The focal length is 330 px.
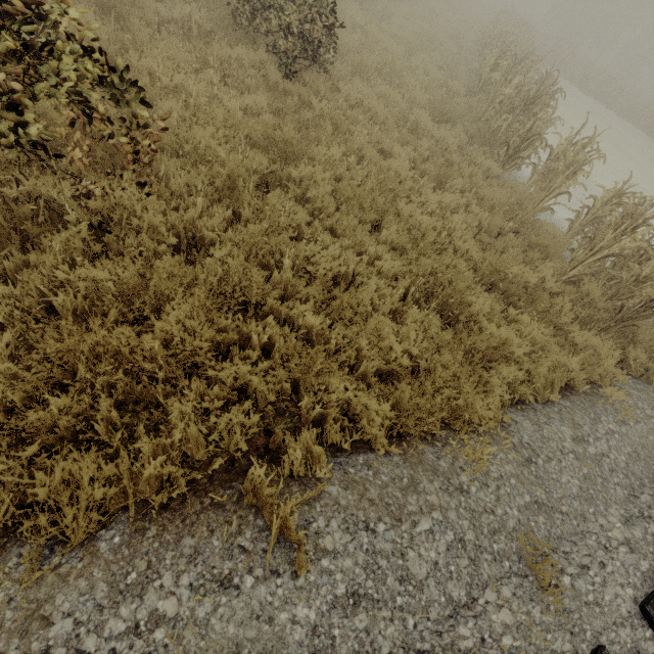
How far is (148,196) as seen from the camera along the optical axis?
3.40 metres

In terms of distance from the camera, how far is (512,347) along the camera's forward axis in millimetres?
4176

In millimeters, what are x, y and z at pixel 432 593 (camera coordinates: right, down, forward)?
(756, 1903, 2338)

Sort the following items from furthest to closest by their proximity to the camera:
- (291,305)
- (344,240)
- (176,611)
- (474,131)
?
1. (474,131)
2. (344,240)
3. (291,305)
4. (176,611)

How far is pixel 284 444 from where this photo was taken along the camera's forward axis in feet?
9.18

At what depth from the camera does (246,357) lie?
3.25 meters

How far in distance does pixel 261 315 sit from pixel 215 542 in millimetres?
2266

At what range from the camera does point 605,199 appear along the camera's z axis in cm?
747

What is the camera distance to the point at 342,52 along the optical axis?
8.91m

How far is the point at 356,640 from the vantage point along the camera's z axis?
2.04 metres

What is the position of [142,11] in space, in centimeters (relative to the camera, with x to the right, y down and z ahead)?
(-327, -560, 580)

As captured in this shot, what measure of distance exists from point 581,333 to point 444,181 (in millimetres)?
3842

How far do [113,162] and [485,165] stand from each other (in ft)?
24.8

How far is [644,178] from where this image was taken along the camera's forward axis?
62.1 ft

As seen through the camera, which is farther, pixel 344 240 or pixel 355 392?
pixel 344 240

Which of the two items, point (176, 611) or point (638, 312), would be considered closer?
point (176, 611)

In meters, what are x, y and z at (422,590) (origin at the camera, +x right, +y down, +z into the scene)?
(0.68, 1.87, 2.32)

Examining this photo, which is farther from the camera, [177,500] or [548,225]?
[548,225]

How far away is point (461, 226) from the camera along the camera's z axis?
5.91 m

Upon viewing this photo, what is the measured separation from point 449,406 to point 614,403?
2.78 m

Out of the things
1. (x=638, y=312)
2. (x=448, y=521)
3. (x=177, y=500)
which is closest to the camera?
(x=177, y=500)

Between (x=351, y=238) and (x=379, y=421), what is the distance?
2668 mm
